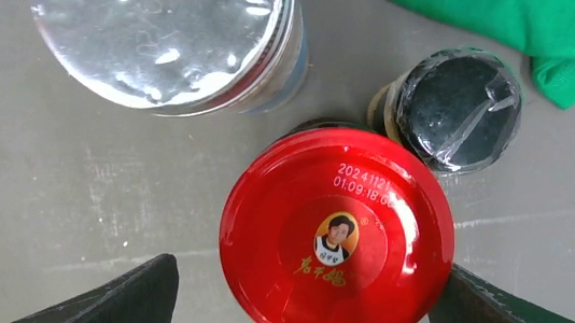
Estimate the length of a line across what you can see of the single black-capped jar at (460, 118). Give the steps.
Physical size ≈ 4.0 cm
Endpoints: (419, 62), (492, 162)
Size in pixels = √((492 - 419)² + (162 - 62)²) = 124 px
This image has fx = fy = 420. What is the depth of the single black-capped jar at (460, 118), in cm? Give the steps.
Depth = focal length · physical size / size in pixels = 420 · 4.0 / 124 = 13.5 cm
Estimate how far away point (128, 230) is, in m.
0.260
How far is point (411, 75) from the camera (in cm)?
13.4
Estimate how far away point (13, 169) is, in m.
0.253
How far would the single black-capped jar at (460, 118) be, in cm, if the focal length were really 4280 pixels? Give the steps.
Depth = focal length · physical size / size in pixels = 4280 · 4.0 / 124 = 138.1 cm
